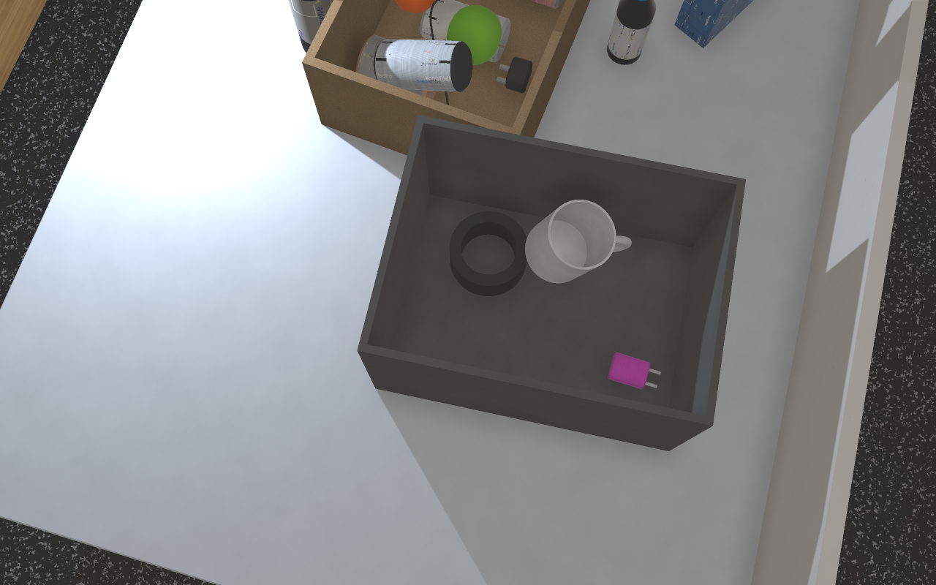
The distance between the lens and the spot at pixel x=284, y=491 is 3.8 ft.
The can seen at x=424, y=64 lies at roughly 3.9 ft from the camera.
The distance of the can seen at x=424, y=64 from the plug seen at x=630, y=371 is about 1.6 ft.
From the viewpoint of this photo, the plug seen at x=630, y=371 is 3.9 ft away.
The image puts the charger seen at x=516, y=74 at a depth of 4.3 ft.
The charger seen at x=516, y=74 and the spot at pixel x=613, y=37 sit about 0.5 ft from each other.
